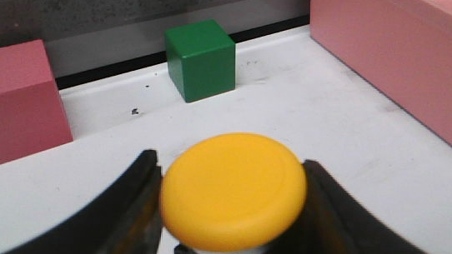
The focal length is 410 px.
(1) The pink cube at (x=15, y=112) is how far from the camera? Use a full sentence.
Solution: The pink cube at (x=15, y=112) appears at a camera distance of 28.8 cm.
(2) the yellow cap, width
Use a full sentence.
Solution: The real width of the yellow cap is roughly 3.6 cm.
(3) Distance, the yellow cap at (x=234, y=190) to the pink cube at (x=15, y=112)? Use a full sentence.
Solution: The actual distance between the yellow cap at (x=234, y=190) and the pink cube at (x=15, y=112) is close to 24.3 cm.
